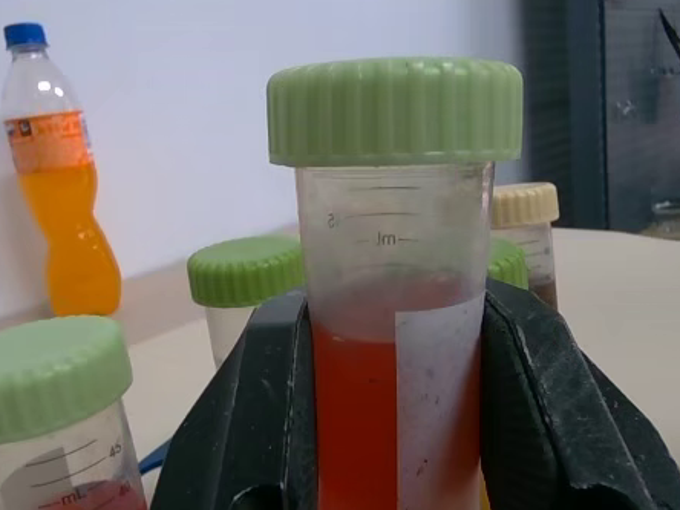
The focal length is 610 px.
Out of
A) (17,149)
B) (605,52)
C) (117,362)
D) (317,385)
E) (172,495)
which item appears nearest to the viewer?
(172,495)

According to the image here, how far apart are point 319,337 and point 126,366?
57mm

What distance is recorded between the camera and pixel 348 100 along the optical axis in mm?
67

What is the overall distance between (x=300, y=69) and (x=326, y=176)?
0.043ft

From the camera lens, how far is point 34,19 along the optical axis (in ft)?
1.76

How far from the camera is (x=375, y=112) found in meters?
0.07

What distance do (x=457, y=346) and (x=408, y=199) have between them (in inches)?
0.78

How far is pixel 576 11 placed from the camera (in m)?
1.03

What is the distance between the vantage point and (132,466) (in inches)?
4.99

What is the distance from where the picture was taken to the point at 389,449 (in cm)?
7.8

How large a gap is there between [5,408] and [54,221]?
43.0cm

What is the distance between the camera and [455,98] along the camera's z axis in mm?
67

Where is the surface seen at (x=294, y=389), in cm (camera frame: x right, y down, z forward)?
(-0.5, 1.6, 7.0)

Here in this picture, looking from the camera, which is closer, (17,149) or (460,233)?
(460,233)

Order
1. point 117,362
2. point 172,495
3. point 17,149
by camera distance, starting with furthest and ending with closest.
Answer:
point 17,149, point 117,362, point 172,495

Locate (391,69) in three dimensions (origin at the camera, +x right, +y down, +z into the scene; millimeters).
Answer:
(6, -20, 66)

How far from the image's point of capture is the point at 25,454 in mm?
105

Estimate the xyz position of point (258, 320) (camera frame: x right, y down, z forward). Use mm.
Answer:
(-11, 9, 83)

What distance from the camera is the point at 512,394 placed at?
0.230 feet

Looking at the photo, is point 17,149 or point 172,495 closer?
point 172,495

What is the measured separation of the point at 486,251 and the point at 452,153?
0.02m

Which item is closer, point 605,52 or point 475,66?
point 475,66
